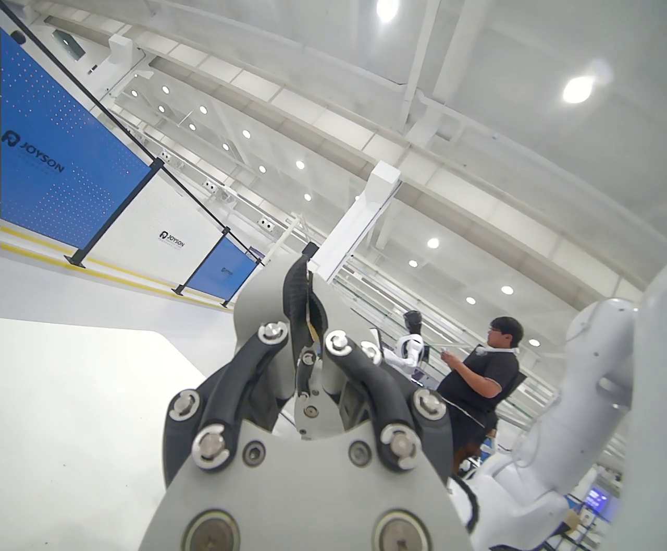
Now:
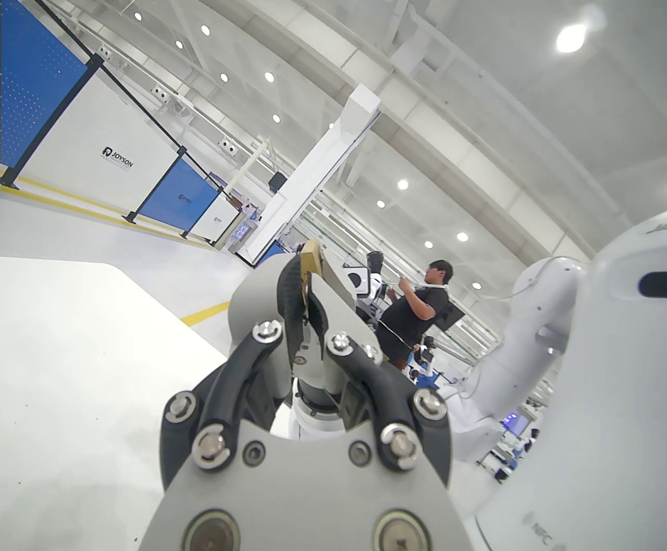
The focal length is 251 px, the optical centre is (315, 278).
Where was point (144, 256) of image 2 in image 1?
[188, 325]
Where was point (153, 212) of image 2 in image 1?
[199, 284]
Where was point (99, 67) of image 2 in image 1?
[160, 167]
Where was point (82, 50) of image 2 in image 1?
[146, 155]
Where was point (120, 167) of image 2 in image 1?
[173, 247]
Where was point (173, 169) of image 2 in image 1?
[218, 247]
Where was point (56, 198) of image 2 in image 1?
[116, 275]
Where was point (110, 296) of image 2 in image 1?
[151, 361]
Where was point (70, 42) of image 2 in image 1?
[137, 148]
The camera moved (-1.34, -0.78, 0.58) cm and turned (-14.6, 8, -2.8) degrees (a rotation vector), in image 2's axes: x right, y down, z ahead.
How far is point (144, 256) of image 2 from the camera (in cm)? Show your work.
Match in image 1: (188, 325)
Lens distortion: small
With the camera's turn undone = (188, 325) rotated by (14.6, -8, 2.8) degrees = (141, 254)
Shift in x = 141 - 144 = -3 px, too small to triangulate
Estimated depth: about 246.3 cm
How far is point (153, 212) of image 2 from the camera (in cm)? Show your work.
Match in image 1: (199, 284)
Lens distortion: small
With the camera's turn undone = (199, 284) rotated by (14.6, -8, 2.8) degrees = (150, 209)
Shift in x = 150 - 153 = -3 px, too small to triangulate
Estimated depth: about 340.9 cm
